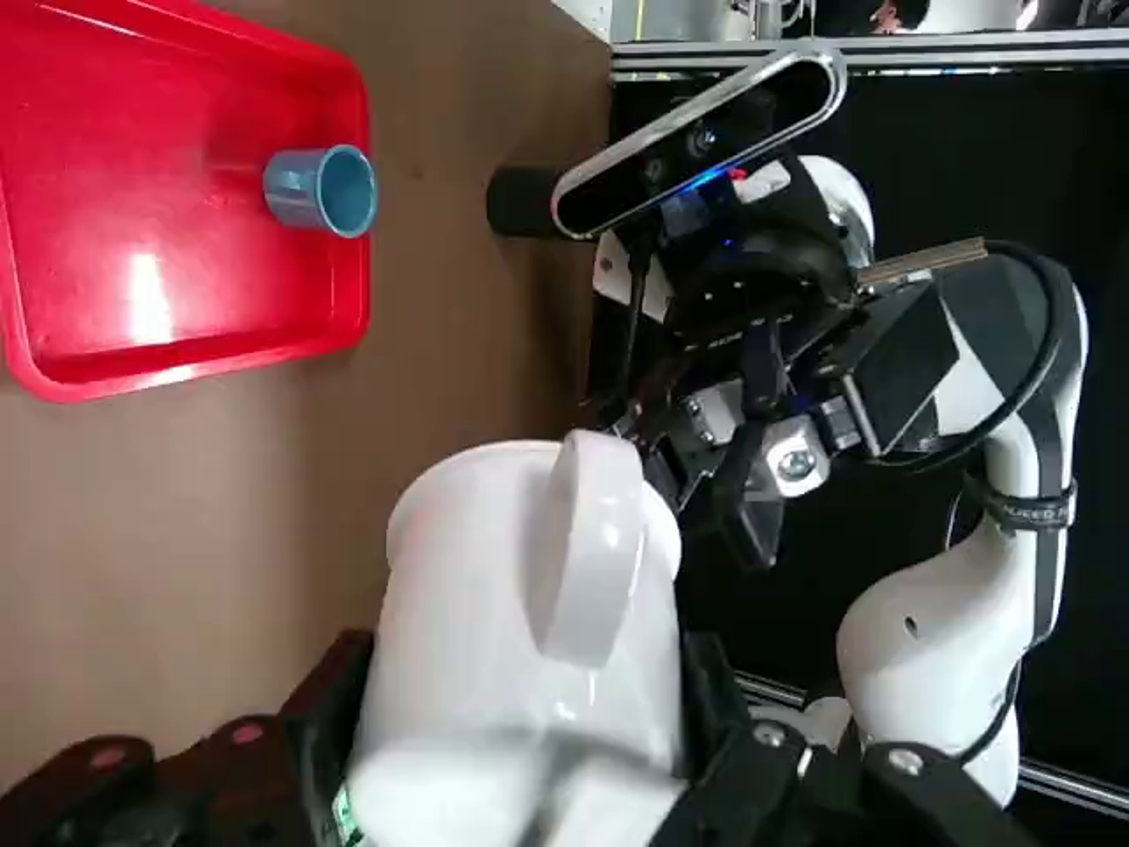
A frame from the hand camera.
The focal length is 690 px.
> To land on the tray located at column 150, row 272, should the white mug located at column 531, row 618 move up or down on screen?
Up
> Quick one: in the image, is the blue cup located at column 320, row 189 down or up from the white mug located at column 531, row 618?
Up
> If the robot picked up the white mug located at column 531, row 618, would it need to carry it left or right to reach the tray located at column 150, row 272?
Left
